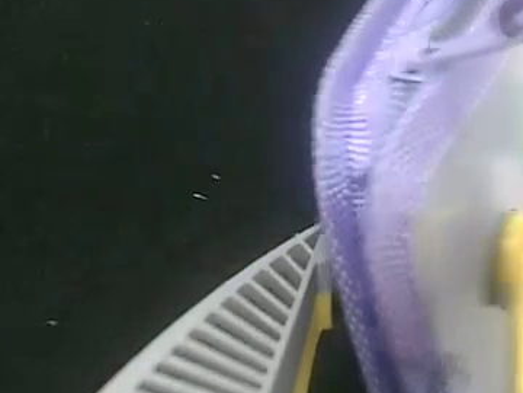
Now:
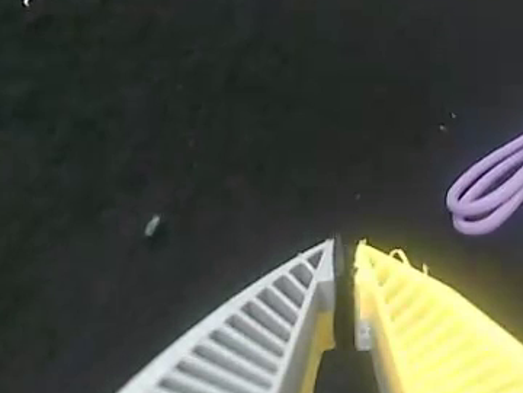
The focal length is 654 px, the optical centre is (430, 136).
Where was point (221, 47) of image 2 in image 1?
out of view
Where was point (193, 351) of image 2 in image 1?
on the gripper
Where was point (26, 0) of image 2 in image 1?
out of view
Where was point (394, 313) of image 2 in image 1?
moved
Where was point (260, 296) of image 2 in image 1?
on the gripper
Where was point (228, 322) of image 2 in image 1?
on the gripper
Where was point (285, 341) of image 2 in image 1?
on the gripper
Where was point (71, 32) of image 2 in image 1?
out of view
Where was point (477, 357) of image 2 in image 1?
on the gripper
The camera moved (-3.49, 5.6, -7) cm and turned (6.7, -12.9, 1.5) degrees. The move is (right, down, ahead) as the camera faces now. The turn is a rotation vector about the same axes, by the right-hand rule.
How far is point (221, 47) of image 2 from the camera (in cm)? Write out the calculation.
In image 1: out of view, so can't triangulate
Estimated depth ≈ 33.7 cm
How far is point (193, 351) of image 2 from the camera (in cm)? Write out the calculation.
In image 1: it moves with the camera, so can't triangulate
Estimated depth ≈ 9.7 cm
